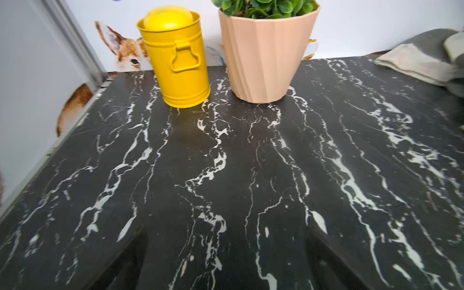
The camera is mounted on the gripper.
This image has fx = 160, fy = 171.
Relative to the gripper, the potted plant located at (266, 50) is on the right.
The fingertips would come level with the potted plant located at (266, 50) after a forward move of 17 cm.
With respect to the fingers, the yellow tin located at (176, 57) is located on the left.
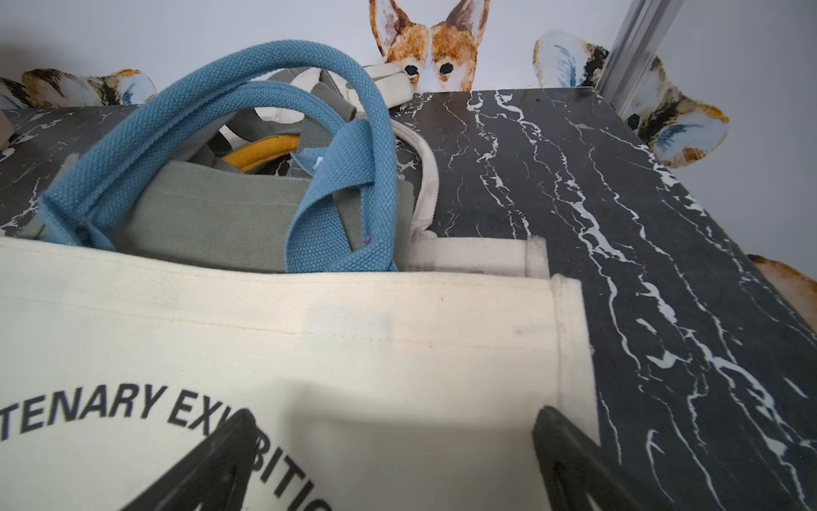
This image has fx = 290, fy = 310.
Relative to the gripper, the canvas bag located at (353, 345) is on the left.
The fingertips would come level with the grey bag located at (230, 216) after a forward move of 8 cm.
With respect to the fingers, the grey bag located at (230, 216) is located on the left.
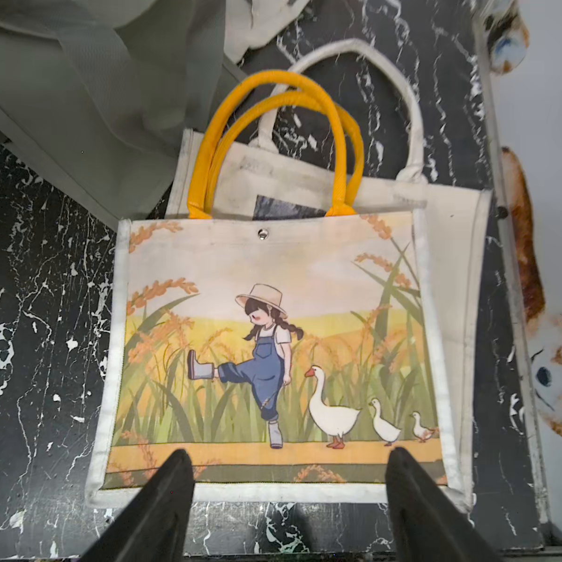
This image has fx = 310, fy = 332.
Relative to the gripper, the plain white bag located at (454, 244) is on the right.
The fingertips would come level with the plain white bag located at (454, 244) after a forward move of 27 cm.
